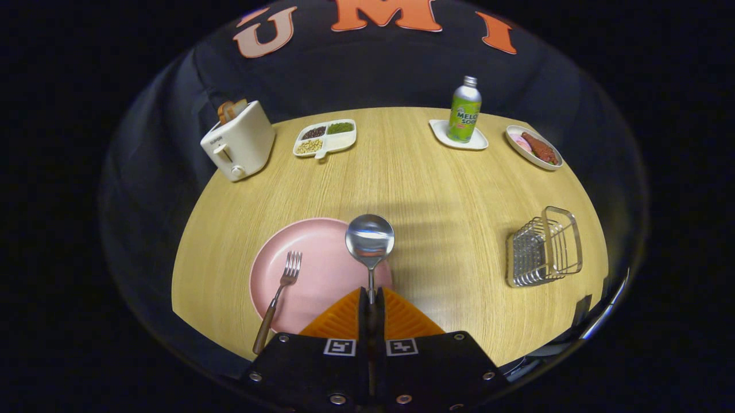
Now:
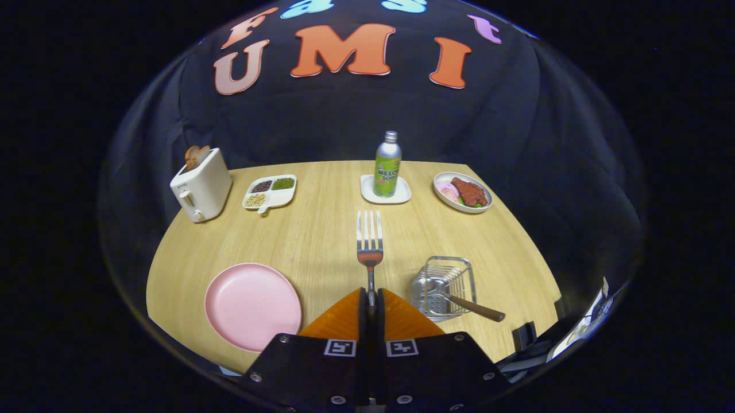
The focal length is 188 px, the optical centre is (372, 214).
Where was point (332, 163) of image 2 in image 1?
[391, 110]
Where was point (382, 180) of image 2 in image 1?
[461, 124]
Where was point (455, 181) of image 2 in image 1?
[525, 136]
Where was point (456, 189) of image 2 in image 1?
[528, 143]
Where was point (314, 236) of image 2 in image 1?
[392, 181]
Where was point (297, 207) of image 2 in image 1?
[363, 151]
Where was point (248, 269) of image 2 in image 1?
[311, 226]
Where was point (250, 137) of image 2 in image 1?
[290, 91]
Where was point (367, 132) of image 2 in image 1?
[425, 83]
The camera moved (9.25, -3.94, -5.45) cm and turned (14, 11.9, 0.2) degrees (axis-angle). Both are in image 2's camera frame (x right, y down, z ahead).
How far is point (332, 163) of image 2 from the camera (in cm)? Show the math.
In image 1: (391, 110)
Lens distortion: too large to triangulate
Depth by eye: about 68.3 cm
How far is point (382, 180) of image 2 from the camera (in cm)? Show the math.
In image 1: (461, 124)
Lens distortion: too large to triangulate
Depth by eye: about 48.0 cm
